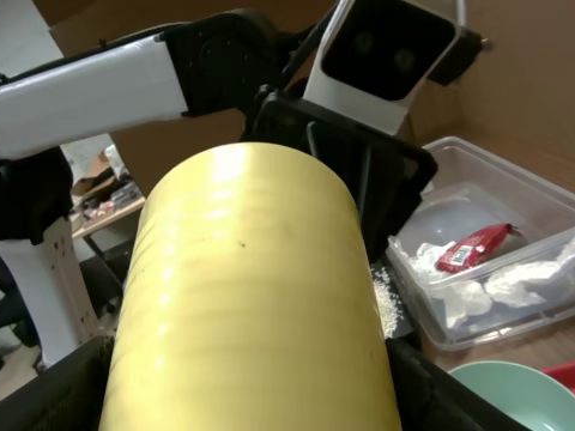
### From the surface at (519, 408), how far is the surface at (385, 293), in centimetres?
21.8 cm

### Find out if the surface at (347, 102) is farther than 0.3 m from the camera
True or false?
False

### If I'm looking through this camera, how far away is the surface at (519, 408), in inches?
14.3 in

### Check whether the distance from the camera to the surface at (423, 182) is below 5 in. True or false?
False

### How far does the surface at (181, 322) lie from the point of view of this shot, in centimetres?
7.2 cm

